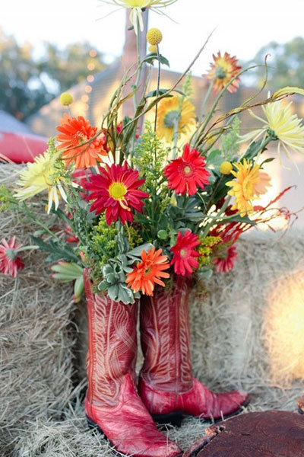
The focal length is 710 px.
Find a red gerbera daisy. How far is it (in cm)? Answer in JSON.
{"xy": [116, 193], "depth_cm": 122.9}
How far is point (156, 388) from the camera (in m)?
1.448
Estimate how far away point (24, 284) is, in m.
1.509
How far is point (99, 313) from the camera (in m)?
1.399
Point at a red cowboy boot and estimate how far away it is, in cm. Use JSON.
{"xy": [118, 380], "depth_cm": 140.3}
